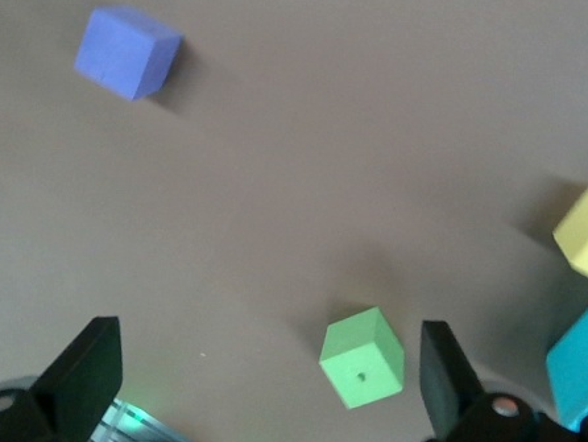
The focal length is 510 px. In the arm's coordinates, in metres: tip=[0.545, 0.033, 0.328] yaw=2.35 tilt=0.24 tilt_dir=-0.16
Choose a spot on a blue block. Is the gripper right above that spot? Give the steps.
Blue block: pixel (128, 50)
Where the gripper would land: (361, 121)
Error right in the image ≈ -0.197 m
Error up in the image ≈ 0.069 m
Image right, in the arm's axes = (cos(yaw), sin(yaw)) = (cos(2.35), sin(2.35)) = (-0.703, 0.711)
Image up, in the arm's axes = (-sin(yaw), cos(yaw)) = (-0.711, -0.703)
Move = error right × image right + error up × image up = -0.197 × (-0.703, 0.711) + 0.069 × (-0.711, -0.703) = (0.089, -0.189) m
Goal = tip + move = (0.545, 0.033) + (0.089, -0.189) = (0.634, -0.156) m
Length of the move = √(0.089² + (-0.189)²) = 0.209 m
Lined up (within 0.02 m)? 0.209 ≥ 0.02, so no
